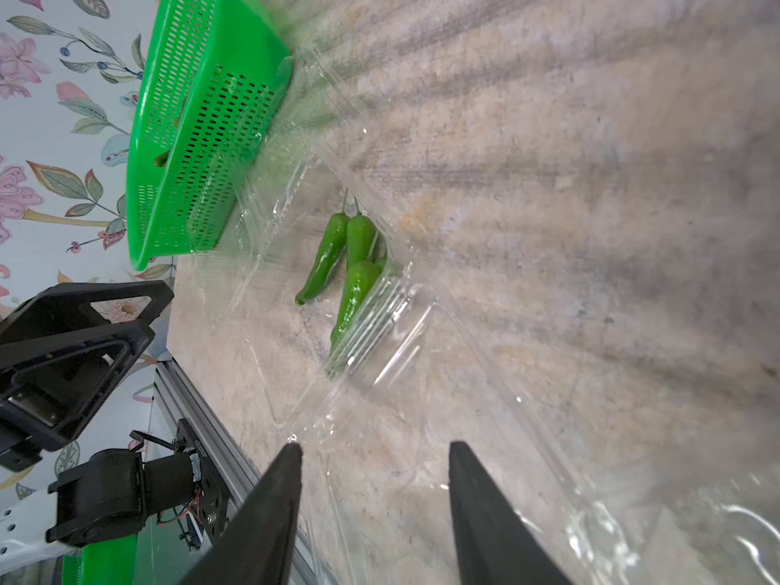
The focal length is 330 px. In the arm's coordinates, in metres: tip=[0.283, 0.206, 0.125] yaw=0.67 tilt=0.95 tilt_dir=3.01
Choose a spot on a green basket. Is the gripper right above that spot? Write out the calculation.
Green basket: at (217, 76)
Where the gripper would land: (523, 409)
Error right in the picture: about -0.233 m
Error up in the picture: about 0.264 m
Picture right, in the arm's axes = (cos(yaw), sin(yaw)) = (cos(0.67), sin(0.67)) = (0.784, 0.621)
Picture up, in the arm's axes = (-sin(yaw), cos(yaw)) = (-0.621, 0.784)
Move = error right * picture right + error up * picture up = -0.233 * (0.784, 0.621) + 0.264 * (-0.621, 0.784) = (-0.347, 0.062) m
New position = tip + move = (0.283, 0.206) + (-0.347, 0.062) = (-0.064, 0.268) m
Distance to move = sqrt((-0.347)^2 + 0.062^2) = 0.352 m
Lined up (within 0.02 m)? 0.352 >= 0.02, so no
